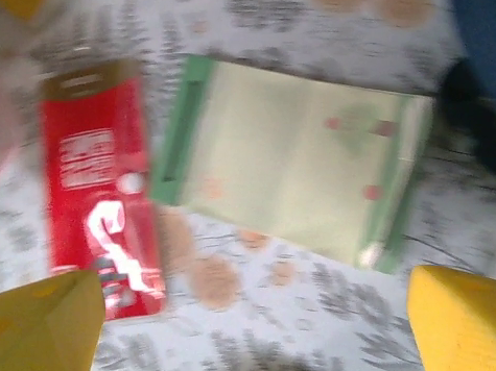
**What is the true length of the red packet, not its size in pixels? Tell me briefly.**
Roughly 6.4 inches at its longest.

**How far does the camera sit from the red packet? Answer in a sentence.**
I'd say 10.1 inches.

